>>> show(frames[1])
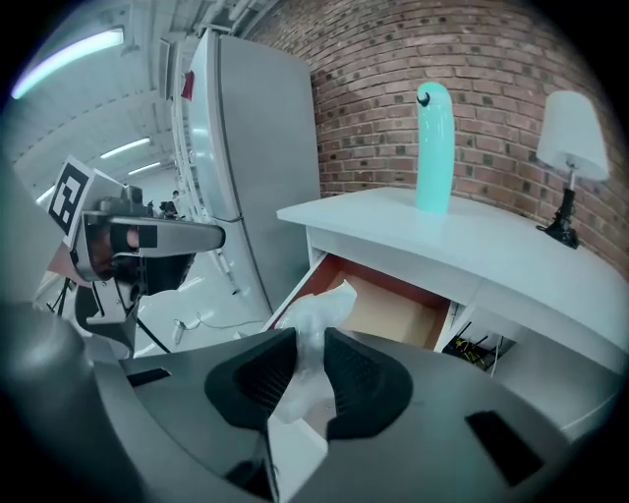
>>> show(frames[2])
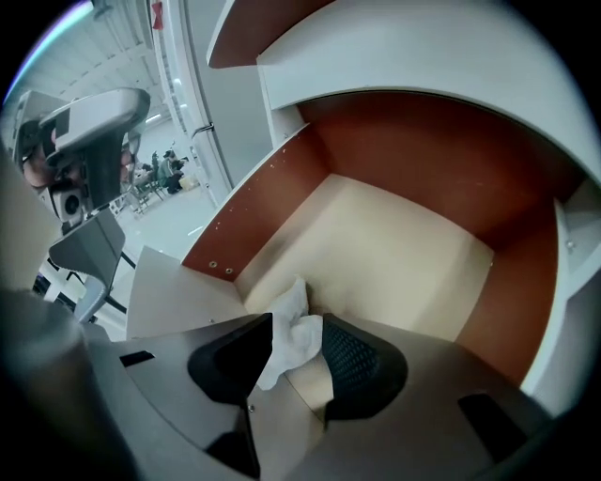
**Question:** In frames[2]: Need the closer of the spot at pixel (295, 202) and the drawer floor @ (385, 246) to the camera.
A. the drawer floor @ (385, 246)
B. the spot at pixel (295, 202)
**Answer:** A

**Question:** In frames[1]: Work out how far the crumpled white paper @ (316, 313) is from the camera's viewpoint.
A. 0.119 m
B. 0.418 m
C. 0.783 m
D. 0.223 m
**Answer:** A

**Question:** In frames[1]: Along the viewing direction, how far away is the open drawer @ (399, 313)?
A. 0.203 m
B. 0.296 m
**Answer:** B

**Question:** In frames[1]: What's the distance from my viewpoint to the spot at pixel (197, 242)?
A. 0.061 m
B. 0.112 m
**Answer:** B

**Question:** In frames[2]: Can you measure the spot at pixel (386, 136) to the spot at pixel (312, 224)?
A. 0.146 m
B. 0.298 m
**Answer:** A

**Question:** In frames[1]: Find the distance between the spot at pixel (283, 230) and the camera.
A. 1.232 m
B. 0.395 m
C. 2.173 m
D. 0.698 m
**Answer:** D

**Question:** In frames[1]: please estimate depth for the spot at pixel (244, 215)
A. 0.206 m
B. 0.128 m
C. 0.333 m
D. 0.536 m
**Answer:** D

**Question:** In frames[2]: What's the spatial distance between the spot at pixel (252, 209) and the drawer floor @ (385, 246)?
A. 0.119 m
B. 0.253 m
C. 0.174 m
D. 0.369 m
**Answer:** C

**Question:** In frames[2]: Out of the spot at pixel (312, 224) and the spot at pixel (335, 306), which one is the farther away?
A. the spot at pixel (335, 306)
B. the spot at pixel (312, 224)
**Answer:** B

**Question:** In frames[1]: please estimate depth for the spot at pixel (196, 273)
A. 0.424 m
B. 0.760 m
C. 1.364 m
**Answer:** C

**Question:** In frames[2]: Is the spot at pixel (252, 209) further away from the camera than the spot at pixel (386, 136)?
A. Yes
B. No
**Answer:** A

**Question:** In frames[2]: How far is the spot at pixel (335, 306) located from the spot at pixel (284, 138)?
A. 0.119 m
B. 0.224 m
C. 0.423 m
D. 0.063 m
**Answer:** B

